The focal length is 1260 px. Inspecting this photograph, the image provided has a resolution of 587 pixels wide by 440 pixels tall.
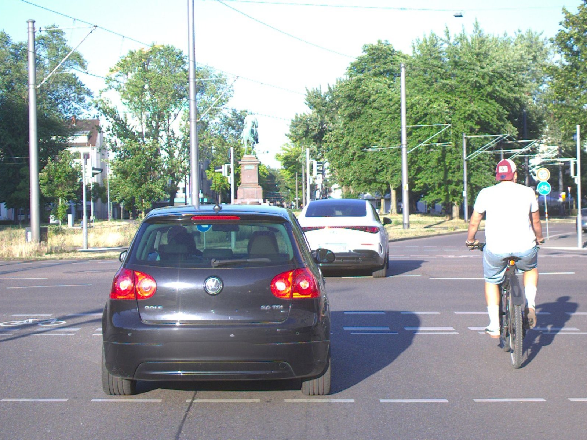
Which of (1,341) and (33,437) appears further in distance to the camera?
(1,341)

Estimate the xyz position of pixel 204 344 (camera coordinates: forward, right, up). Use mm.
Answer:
(8560, -608, -839)

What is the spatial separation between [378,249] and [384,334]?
8475mm

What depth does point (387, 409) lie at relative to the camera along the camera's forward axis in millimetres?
9142

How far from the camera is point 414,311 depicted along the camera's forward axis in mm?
16405

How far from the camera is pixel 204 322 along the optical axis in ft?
28.6

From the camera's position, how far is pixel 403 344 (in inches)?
512

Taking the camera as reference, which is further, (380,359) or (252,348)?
(380,359)

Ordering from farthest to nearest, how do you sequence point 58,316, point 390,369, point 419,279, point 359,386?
1. point 419,279
2. point 58,316
3. point 390,369
4. point 359,386

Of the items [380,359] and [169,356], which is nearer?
[169,356]

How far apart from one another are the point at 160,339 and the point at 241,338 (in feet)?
1.91

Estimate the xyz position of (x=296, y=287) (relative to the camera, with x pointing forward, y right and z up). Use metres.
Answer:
(9.03, 0.02, -0.48)

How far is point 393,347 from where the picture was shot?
1271 cm

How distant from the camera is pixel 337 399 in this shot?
9.21 meters

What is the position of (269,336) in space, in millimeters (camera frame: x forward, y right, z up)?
(8697, -170, -797)

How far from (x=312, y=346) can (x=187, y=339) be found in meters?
0.87

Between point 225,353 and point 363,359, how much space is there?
3.08 metres

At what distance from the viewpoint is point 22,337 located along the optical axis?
44.6 feet

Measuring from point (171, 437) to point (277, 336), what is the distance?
1.14 metres

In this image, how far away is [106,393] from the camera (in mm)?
9261

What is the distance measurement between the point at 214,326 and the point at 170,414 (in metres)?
0.70

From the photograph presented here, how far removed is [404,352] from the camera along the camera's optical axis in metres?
12.3

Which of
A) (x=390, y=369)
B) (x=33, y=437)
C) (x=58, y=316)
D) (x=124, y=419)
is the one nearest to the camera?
(x=33, y=437)
